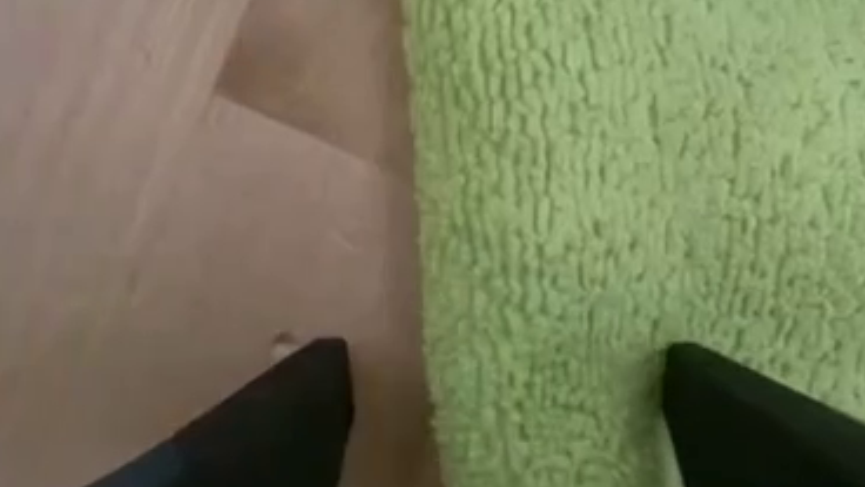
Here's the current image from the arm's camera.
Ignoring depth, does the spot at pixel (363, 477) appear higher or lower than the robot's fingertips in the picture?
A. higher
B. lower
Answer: B
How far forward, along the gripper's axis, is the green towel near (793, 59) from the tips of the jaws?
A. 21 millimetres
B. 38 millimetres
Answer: A
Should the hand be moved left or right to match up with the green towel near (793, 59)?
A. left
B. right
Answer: B
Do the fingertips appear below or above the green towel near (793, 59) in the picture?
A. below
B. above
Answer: A
